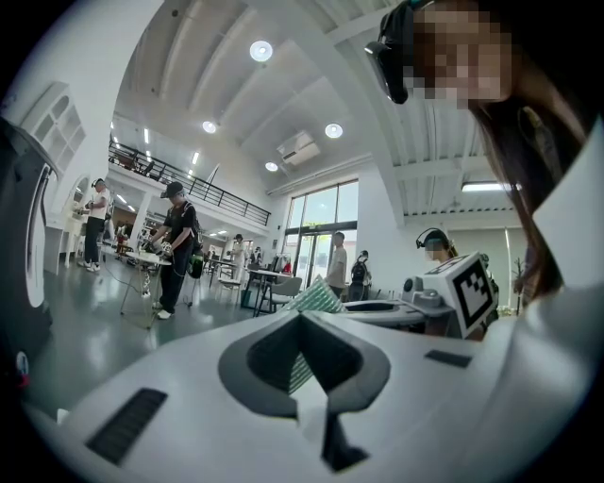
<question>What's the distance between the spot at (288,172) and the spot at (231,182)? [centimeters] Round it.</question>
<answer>233 centimeters</answer>
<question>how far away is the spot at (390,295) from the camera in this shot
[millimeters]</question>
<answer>2819 millimeters</answer>
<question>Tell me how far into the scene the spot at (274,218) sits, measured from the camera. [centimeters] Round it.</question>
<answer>627 centimeters</answer>
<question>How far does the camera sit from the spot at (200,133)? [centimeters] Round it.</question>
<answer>381 centimeters</answer>
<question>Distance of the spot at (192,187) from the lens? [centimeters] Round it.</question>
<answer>409 centimeters</answer>
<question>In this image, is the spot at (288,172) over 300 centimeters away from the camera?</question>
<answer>Yes</answer>
